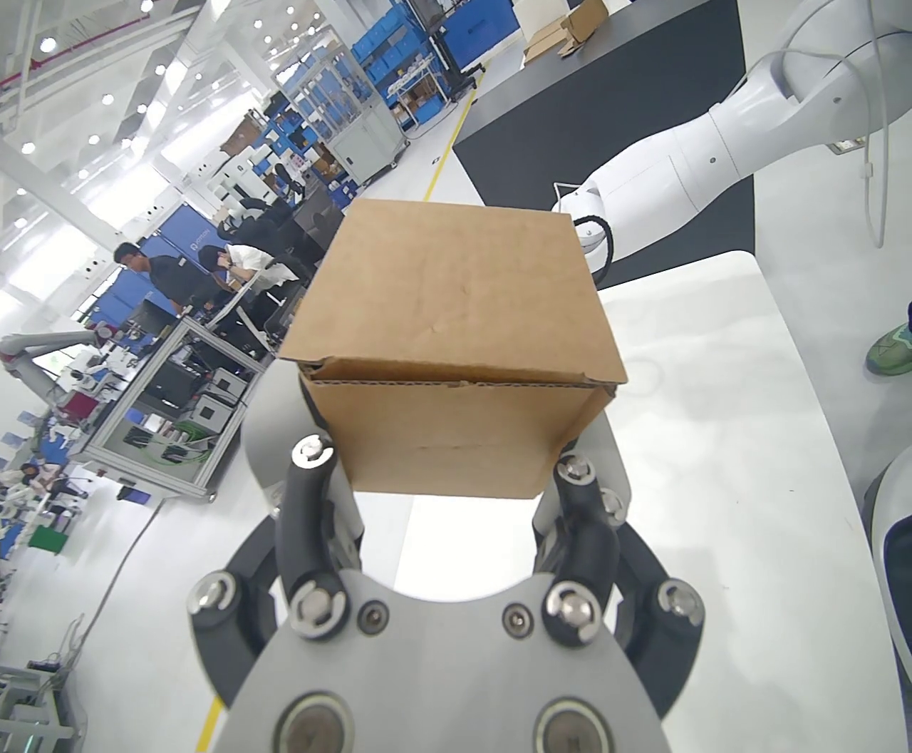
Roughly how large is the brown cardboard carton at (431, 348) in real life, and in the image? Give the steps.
True size ≈ 8.2 cm
Edge pixels: (285, 340), (620, 360)
Size in the image = √((620 - 285)² + (360 - 340)²) = 336 px
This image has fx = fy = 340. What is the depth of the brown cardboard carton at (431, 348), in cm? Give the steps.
Depth = focal length × true size / size in the image = 340 × 8.2 / 336 = 8.3 cm
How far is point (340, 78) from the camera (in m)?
4.984
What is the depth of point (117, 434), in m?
2.315
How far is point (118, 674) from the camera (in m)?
2.075
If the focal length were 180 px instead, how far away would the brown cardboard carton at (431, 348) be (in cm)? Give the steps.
Depth = focal length × true size / size in the image = 180 × 8.2 / 336 = 4.4 cm
